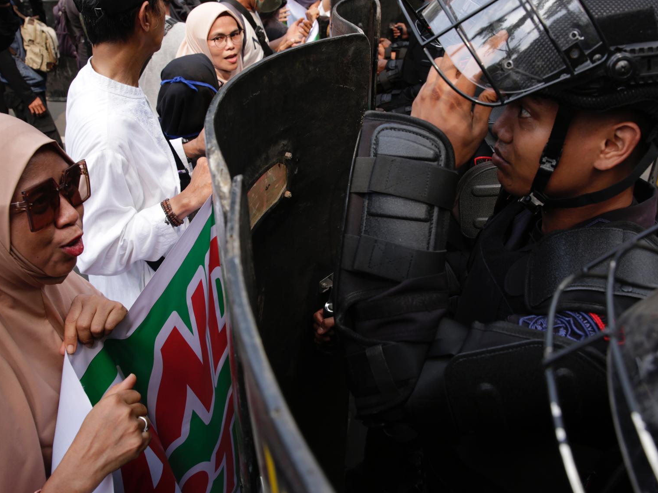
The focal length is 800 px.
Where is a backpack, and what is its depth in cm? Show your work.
Position in the image: (64, 30)
Edge pixels: (59, 1), (69, 57)
Apparent size = √((69 - 59)² + (57 - 1)²) = 57 px
Real size ≈ 29.2 cm
Distance from the camera = focal length · real size / apparent size = 800 · 29.2 / 57 = 409.8 cm
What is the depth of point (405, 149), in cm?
122.6
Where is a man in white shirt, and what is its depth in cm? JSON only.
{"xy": [126, 125], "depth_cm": 170.6}
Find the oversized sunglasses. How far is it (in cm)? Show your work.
Position in the image: (50, 194)
Edge pixels: (12, 211), (87, 175)
Apparent size = √((87 - 12)² + (211 - 175)²) = 83 px
Real size ≈ 14.1 cm
Distance from the camera = focal length · real size / apparent size = 800 · 14.1 / 83 = 135.9 cm
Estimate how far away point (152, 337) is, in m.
1.278
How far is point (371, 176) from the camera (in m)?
1.213
